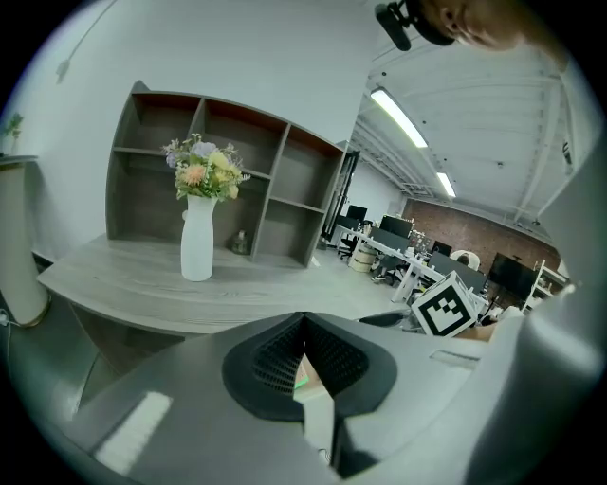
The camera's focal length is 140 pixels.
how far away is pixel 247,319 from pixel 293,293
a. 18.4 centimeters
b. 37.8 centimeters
a. 18.4 centimeters
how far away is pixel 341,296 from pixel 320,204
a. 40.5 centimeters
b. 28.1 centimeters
a. 40.5 centimeters
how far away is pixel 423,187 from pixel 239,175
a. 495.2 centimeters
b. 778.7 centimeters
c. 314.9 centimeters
a. 495.2 centimeters
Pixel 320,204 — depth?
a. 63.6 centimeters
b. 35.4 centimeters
a. 63.6 centimeters
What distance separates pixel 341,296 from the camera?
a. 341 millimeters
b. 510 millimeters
b. 510 millimeters
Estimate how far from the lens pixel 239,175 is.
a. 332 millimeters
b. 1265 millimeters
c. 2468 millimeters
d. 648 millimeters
a. 332 millimeters
